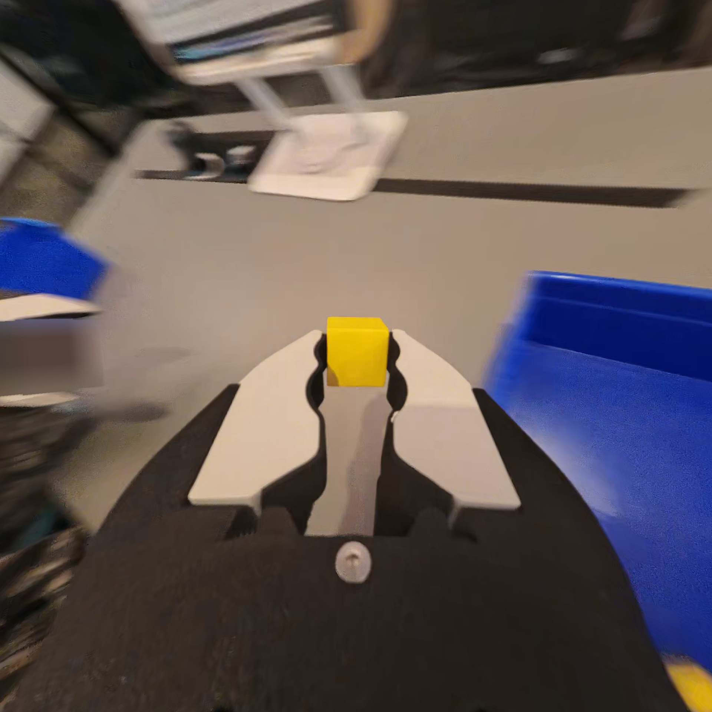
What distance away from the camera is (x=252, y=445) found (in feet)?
0.24

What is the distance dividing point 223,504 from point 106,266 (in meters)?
0.76

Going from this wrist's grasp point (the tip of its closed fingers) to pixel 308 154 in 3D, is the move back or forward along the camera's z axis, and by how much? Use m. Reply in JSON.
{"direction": "forward", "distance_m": 0.342}

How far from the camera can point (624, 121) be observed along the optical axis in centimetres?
33.1

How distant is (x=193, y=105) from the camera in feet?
7.52

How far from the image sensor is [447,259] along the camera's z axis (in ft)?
1.16

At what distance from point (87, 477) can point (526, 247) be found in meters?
0.66

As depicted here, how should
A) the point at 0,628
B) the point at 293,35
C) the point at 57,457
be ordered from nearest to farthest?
the point at 293,35 → the point at 0,628 → the point at 57,457

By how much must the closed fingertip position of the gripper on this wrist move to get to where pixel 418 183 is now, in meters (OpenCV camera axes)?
(0.085, -0.225, 0.260)

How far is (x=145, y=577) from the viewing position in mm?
50

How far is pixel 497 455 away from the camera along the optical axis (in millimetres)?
72

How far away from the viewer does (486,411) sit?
0.09m

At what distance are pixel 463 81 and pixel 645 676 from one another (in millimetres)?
1427

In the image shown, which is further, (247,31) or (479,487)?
(247,31)

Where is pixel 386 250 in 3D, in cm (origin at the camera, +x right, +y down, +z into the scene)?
(3.9, -13.8, 38.8)

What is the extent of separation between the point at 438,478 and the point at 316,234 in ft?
1.42

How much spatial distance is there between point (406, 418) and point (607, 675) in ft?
0.17

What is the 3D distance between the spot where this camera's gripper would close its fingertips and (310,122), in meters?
0.55

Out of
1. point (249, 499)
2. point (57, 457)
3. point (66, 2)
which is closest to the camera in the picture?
point (249, 499)

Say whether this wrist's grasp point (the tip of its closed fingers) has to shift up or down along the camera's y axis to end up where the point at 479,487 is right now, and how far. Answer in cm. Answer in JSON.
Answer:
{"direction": "down", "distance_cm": 3.8}

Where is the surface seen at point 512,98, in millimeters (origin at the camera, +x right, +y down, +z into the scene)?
(206, -339, 394)

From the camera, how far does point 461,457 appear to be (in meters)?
0.07

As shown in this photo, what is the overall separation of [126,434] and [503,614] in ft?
1.77

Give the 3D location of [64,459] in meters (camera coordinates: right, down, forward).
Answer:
(-0.456, 0.162, 0.467)

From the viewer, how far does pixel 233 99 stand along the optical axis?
219.7 centimetres

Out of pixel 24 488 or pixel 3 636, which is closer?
pixel 3 636
